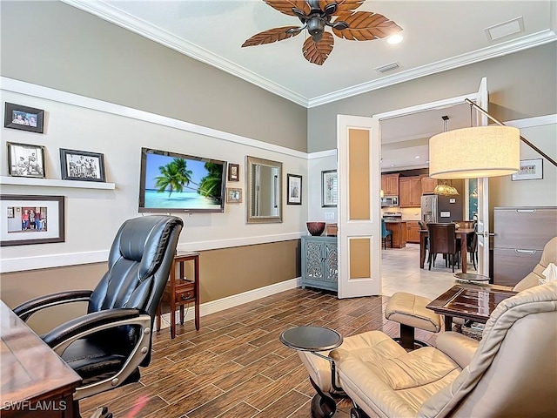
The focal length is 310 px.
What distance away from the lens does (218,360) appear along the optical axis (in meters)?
2.51

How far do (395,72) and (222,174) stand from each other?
2727mm

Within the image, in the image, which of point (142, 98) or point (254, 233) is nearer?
point (142, 98)

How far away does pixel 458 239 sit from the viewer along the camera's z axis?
21.2ft

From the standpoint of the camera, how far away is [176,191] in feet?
10.7

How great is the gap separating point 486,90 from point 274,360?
3.58 m

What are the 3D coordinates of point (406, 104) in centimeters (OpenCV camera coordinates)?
(179, -146, 430)

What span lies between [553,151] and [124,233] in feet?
13.9

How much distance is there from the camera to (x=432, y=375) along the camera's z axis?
1503mm

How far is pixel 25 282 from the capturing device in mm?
2344

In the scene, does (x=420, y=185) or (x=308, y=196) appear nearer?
(x=308, y=196)

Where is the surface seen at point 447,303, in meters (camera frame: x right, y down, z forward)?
(1.14, 0.64, 2.09)

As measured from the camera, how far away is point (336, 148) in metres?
4.91

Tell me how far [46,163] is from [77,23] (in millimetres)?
1246

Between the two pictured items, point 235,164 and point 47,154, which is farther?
point 235,164

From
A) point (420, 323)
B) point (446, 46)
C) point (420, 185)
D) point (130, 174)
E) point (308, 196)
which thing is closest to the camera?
point (420, 323)

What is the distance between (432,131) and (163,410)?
22.8ft

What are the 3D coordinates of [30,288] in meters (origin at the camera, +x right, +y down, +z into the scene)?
(-1.89, 0.61, 2.37)

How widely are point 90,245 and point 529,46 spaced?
4961 mm

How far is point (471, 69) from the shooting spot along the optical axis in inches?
151

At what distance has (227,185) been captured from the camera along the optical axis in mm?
3920

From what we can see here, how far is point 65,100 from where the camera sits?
2.55 meters

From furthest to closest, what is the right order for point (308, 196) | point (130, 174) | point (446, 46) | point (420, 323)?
point (308, 196) → point (446, 46) → point (130, 174) → point (420, 323)
